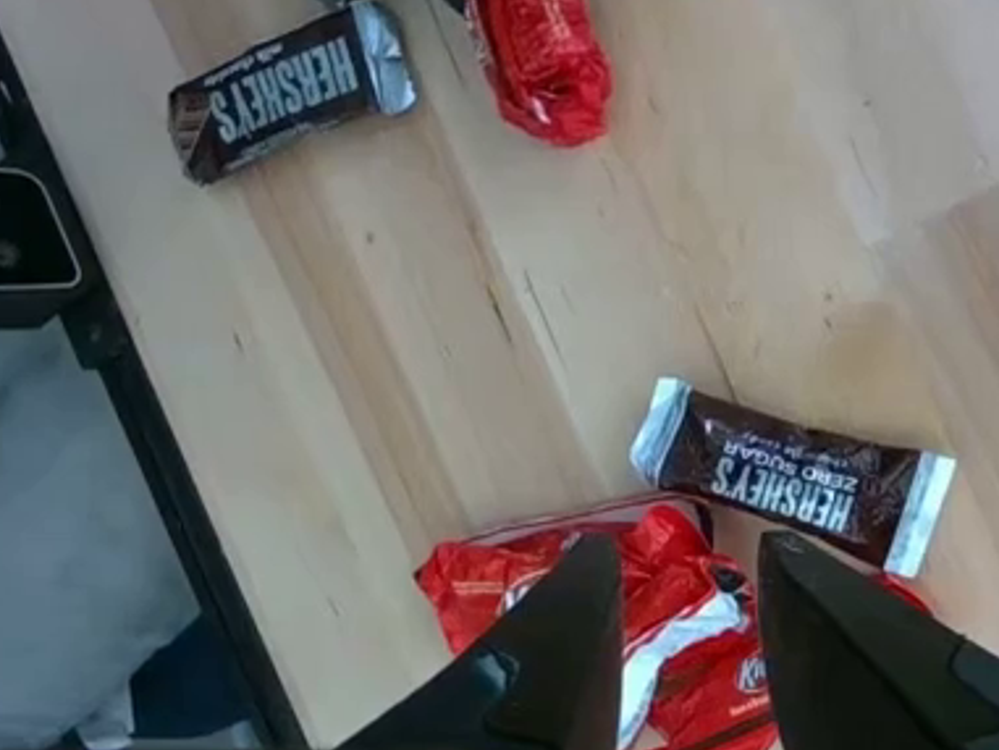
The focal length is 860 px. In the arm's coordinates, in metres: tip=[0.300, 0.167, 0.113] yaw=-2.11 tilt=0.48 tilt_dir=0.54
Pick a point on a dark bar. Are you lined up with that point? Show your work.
Dark bar: at (803, 478)
Where the gripper would land: (860, 454)
Error right in the picture: about -0.013 m
Error up in the picture: about -0.006 m
Picture right, in the arm's axes = (cos(yaw), sin(yaw)) = (cos(-2.11), sin(-2.11)) = (-0.513, -0.858)
Picture up, in the arm's axes = (-sin(yaw), cos(yaw)) = (0.858, -0.513)
Move = error right * picture right + error up * picture up = -0.013 * (-0.513, -0.858) + (-0.006) * (0.858, -0.513) = (0.002, 0.014) m
New position = tip + move = (0.300, 0.167) + (0.002, 0.014) = (0.302, 0.181) m
Length of the move = sqrt(0.002^2 + 0.014^2) = 0.014 m
Lined up (within 0.02 m)? 0.014 < 0.02, so yes
